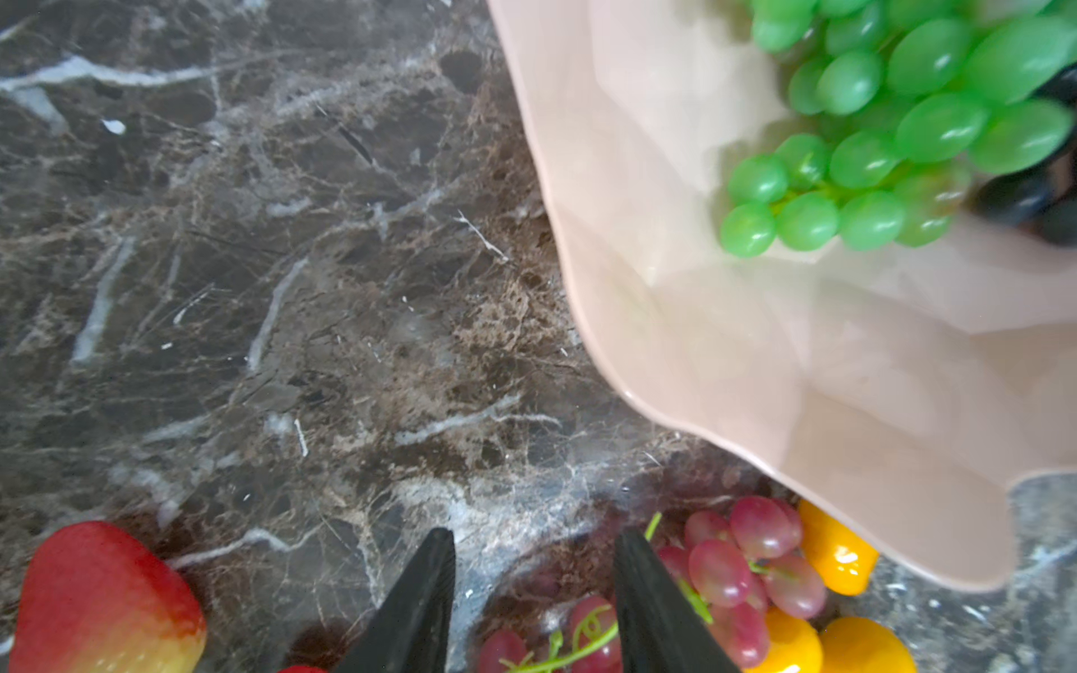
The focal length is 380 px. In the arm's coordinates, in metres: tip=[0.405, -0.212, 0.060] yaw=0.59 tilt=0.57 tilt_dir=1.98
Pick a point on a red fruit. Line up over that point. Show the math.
Red fruit: at (110, 613)
Where the gripper would land: (515, 492)
Error right in the picture ≈ -0.114 m
Error up in the picture ≈ -0.019 m
Picture right, in the arm's axes = (cos(yaw), sin(yaw)) = (cos(0.59), sin(0.59)) = (0.831, 0.556)
Picture up, in the arm's axes = (-sin(yaw), cos(yaw)) = (-0.556, 0.831)
Move = error right × picture right + error up × picture up = -0.114 × (0.831, 0.556) + (-0.019) × (-0.556, 0.831) = (-0.084, -0.079) m
New position = tip + move = (0.405, -0.212) + (-0.084, -0.079) = (0.321, -0.291) m
Distance to move = √((-0.084)² + (-0.079)²) = 0.115 m
Lined up before the move (within 0.02 m)? 0.115 ≥ 0.02, so no
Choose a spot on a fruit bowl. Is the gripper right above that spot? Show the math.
Fruit bowl: at (880, 372)
Where the gripper would land: (515, 492)
Error right in the picture ≈ 0.128 m
Error up in the picture ≈ 0.042 m
Picture right, in the arm's axes = (cos(yaw), sin(yaw)) = (cos(0.59), sin(0.59)) = (0.831, 0.556)
Picture up, in the arm's axes = (-sin(yaw), cos(yaw)) = (-0.556, 0.831)
Move = error right × picture right + error up × picture up = 0.128 × (0.831, 0.556) + 0.042 × (-0.556, 0.831) = (0.083, 0.106) m
New position = tip + move = (0.405, -0.212) + (0.083, 0.106) = (0.488, -0.106) m
Distance to move = √(0.083² + 0.106²) = 0.135 m
Lined up (within 0.02 m)? 0.135 ≥ 0.02, so no
